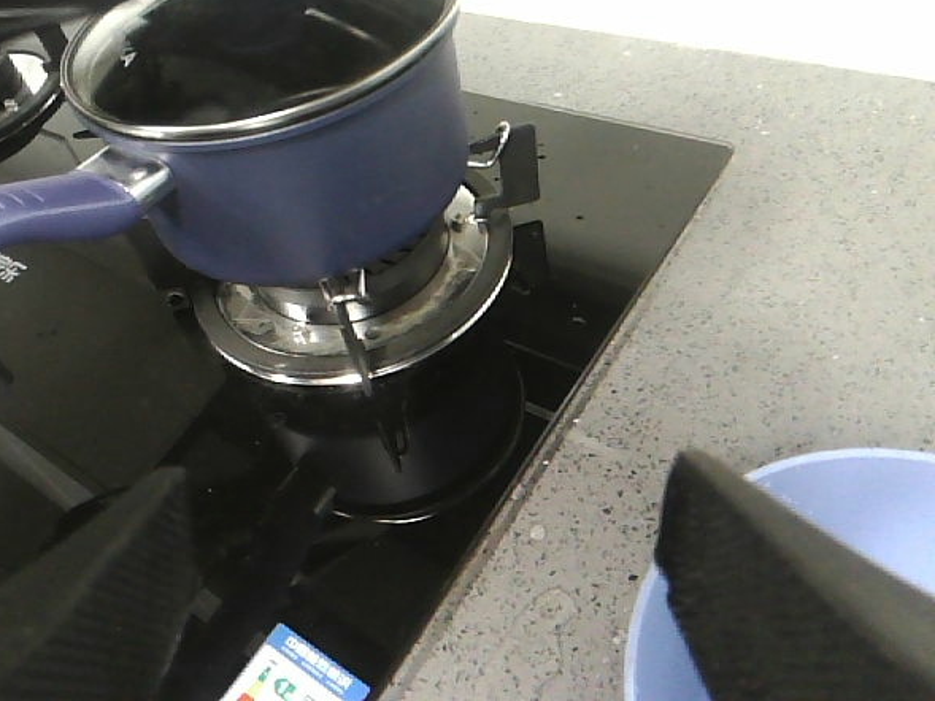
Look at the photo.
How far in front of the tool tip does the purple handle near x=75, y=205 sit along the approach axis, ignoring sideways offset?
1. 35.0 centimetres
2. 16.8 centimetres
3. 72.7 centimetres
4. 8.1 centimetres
2
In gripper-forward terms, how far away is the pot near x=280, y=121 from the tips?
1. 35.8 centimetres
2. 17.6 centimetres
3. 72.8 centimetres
2
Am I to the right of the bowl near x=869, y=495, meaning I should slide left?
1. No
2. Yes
1
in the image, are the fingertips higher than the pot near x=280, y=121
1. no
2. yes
1
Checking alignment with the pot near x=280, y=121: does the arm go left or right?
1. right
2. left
2
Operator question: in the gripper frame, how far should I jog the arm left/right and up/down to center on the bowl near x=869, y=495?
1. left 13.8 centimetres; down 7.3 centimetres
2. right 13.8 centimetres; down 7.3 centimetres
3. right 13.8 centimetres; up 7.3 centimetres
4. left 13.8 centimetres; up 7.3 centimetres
2
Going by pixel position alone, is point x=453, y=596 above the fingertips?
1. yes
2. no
2
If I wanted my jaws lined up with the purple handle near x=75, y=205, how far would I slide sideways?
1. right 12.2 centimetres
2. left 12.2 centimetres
2
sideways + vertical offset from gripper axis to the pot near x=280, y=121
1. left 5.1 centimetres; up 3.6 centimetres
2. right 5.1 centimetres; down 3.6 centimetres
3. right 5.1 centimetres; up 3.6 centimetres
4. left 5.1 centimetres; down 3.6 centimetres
1
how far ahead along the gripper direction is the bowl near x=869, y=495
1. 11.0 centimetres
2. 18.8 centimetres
1
